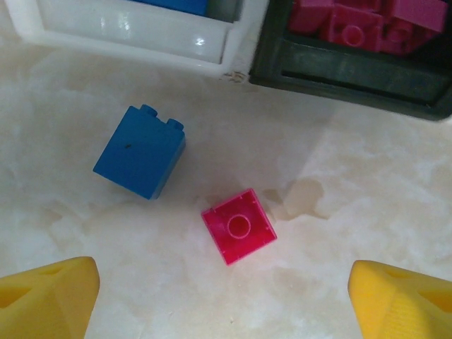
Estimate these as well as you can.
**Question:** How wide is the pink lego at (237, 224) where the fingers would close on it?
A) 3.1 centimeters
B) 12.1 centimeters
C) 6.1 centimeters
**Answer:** A

